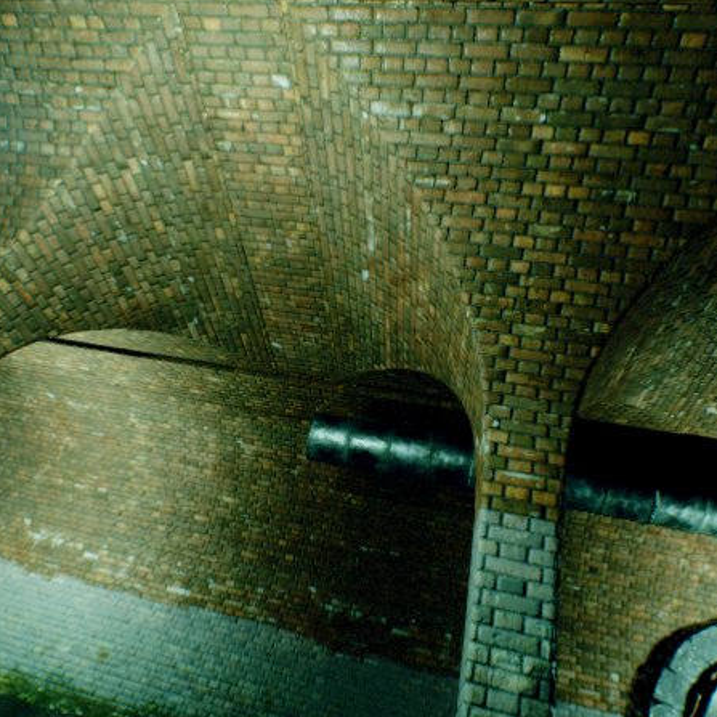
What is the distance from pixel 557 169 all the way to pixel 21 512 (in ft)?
31.2

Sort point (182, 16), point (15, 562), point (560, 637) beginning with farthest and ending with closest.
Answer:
1. point (15, 562)
2. point (560, 637)
3. point (182, 16)

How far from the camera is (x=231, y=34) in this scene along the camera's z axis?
396cm

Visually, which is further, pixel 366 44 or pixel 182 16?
pixel 182 16

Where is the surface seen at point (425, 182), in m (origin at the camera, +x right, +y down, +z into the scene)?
(0.51, -1.30, 3.89)

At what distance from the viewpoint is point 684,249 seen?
3569 mm

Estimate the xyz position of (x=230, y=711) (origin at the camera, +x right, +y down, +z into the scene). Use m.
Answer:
(-1.69, 4.67, 6.57)

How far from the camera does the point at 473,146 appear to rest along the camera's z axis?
148 inches

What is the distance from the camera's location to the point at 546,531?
9.46 ft

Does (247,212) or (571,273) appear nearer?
(571,273)

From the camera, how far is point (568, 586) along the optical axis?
23.1 ft

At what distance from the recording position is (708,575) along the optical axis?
6.72 meters

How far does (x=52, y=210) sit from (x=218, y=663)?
605 cm

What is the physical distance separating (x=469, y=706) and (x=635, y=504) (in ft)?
13.3

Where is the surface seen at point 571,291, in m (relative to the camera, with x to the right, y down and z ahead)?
(1.52, -0.47, 3.66)

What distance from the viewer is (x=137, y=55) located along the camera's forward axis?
4.16 meters

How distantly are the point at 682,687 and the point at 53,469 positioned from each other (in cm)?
995

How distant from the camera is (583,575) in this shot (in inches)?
277

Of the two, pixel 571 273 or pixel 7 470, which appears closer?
pixel 571 273

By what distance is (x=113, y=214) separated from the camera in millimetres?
4962

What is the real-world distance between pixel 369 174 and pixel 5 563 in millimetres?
8400

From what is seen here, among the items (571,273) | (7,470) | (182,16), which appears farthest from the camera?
(7,470)

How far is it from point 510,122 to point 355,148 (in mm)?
1206
